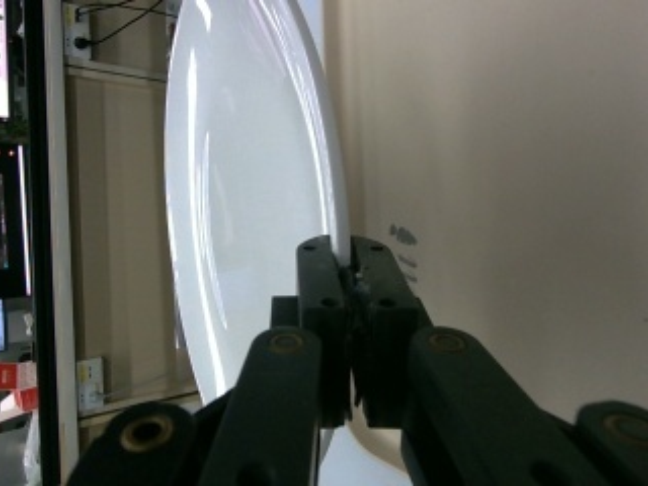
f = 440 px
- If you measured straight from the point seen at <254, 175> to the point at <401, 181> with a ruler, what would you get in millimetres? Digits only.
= 88
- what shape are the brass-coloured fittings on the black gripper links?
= They're round, like small rings.
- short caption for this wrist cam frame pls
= Gripper holding a white plate
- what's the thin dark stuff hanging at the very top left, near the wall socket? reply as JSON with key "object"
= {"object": "black cables"}
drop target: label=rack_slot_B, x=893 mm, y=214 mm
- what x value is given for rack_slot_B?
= The x value for rack_slot_B is 893 mm.
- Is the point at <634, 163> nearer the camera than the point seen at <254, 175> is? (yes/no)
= yes
